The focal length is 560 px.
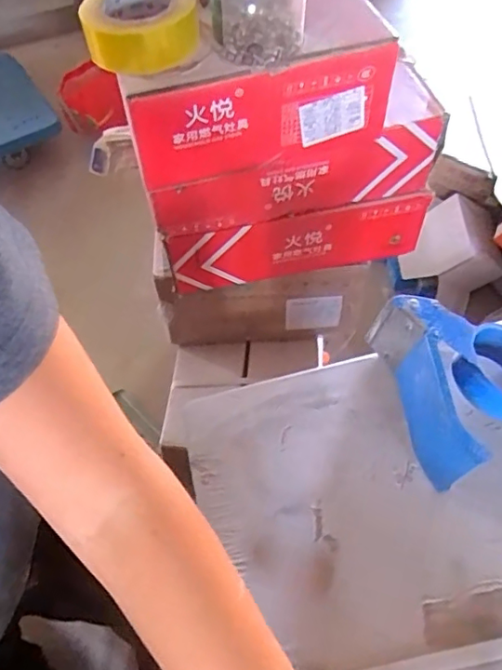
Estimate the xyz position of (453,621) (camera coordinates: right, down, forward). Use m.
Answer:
(0.142, 0.201, 0.415)

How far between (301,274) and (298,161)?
9.66 inches

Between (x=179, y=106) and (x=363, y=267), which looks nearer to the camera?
(x=179, y=106)

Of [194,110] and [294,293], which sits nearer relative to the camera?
[194,110]

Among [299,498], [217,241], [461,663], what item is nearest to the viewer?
[461,663]

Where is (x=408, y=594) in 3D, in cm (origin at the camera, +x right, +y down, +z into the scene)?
(11.4, 18.7, 42.6)

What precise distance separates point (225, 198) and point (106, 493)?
563mm

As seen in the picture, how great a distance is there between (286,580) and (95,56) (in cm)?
54.3

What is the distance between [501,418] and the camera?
0.473 meters

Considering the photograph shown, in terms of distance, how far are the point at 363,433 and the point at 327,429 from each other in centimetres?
3.1

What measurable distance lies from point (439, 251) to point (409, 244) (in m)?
0.693

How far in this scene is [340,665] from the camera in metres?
0.403

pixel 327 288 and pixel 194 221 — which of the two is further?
pixel 327 288

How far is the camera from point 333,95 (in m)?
0.623

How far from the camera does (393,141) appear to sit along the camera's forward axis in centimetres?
74.3

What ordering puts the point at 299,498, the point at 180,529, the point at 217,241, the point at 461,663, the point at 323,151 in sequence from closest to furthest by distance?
the point at 180,529, the point at 461,663, the point at 299,498, the point at 323,151, the point at 217,241

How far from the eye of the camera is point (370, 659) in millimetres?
404

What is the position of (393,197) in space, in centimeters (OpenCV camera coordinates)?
(21.2, -20.5, 83.1)

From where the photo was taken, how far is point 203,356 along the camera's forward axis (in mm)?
1123

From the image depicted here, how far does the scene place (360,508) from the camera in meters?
0.460

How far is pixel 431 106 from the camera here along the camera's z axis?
73.7 cm

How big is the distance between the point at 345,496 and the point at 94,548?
24.5 centimetres

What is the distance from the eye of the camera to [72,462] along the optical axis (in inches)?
9.98
